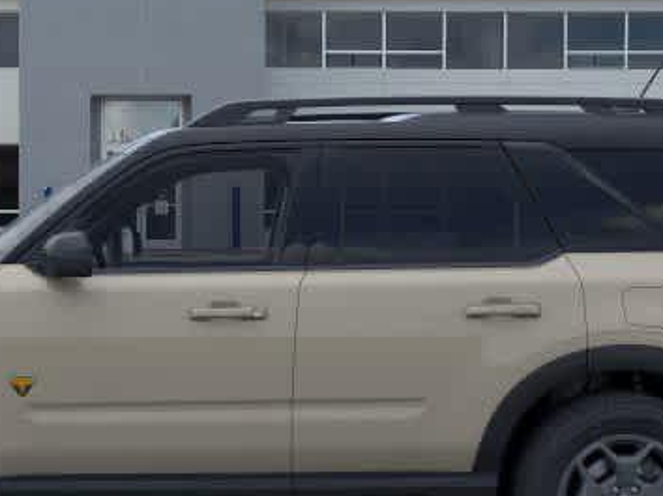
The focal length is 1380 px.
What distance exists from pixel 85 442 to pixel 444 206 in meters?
1.58

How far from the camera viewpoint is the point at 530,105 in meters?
5.61

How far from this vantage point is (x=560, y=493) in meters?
5.02

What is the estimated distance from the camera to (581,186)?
5.22 metres

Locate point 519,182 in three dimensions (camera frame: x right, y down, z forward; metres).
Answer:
(0.70, -0.25, 5.22)

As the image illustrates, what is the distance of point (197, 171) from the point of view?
205 inches

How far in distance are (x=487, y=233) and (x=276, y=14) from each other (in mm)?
27670

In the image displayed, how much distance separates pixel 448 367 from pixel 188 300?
0.97 metres

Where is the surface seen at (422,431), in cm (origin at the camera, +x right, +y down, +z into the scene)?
(32, 66, 501)

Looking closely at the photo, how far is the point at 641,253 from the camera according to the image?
17.0 ft

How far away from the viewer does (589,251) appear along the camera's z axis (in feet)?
16.9

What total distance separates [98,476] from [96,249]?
820 millimetres

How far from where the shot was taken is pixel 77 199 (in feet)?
16.6

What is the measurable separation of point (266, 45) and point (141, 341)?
91.0 feet

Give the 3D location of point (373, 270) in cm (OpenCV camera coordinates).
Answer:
(15, 8, 506)

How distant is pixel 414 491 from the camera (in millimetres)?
5006

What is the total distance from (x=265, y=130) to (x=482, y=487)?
1.55 metres

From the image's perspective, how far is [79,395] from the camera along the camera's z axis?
16.0 ft
